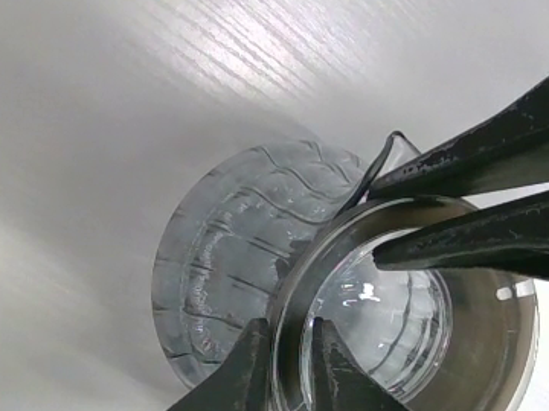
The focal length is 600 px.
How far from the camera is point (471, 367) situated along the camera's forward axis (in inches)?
6.83

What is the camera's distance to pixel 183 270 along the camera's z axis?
22.3 cm

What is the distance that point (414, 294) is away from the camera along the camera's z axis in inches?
7.05

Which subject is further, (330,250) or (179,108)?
(179,108)

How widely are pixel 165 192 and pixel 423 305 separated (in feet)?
0.340

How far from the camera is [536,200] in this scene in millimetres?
133

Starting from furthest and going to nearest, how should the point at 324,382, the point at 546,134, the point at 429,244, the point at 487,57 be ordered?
1. the point at 487,57
2. the point at 429,244
3. the point at 546,134
4. the point at 324,382

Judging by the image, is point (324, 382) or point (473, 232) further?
point (473, 232)

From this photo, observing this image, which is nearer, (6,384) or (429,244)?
(429,244)

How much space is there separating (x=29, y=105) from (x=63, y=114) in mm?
11

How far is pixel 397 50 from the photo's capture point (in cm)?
25.4

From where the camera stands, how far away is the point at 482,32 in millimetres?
269

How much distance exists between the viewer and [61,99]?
0.211 m

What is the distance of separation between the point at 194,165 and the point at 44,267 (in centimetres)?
6.5

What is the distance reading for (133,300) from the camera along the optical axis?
0.223 meters

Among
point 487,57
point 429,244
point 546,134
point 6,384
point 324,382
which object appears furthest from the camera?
point 487,57

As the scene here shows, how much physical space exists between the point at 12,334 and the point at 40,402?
2.8 centimetres

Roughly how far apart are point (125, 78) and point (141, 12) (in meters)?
0.024

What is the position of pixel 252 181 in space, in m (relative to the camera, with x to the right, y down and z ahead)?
(-0.008, -0.009, 0.230)

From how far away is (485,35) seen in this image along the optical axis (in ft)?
0.883

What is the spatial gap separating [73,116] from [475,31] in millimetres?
174

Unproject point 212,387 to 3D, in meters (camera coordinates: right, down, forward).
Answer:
(-0.010, 0.030, 0.097)

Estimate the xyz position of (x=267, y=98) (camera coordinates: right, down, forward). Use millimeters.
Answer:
(-2, -41, 236)
